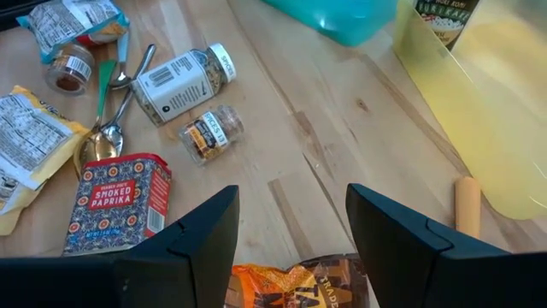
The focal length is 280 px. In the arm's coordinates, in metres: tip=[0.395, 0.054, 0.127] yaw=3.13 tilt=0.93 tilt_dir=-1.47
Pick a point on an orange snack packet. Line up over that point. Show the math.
Orange snack packet: pixel (295, 287)
Going straight down, the gripper lands at: (309, 263)
Gap right in the image ≈ -0.012 m
Gap up in the image ≈ -0.017 m
Image right, in the arm's axes = (cos(yaw), sin(yaw)) = (cos(3.13), sin(3.13)) = (-1.000, 0.012)
Image up, in the arm's axes = (-sin(yaw), cos(yaw)) = (-0.012, -1.000)
Move = gap right × image right + gap up × image up = -0.012 × (-1.000, 0.012) + (-0.017) × (-0.012, -1.000) = (0.012, 0.017) m
New position = tip + move = (0.395, 0.054) + (0.012, 0.017) = (0.407, 0.071) m
Distance to move = √(0.012² + 0.017²) = 0.021 m
Lined up before moving (within 0.02 m)? 0.021 ≥ 0.02, so no
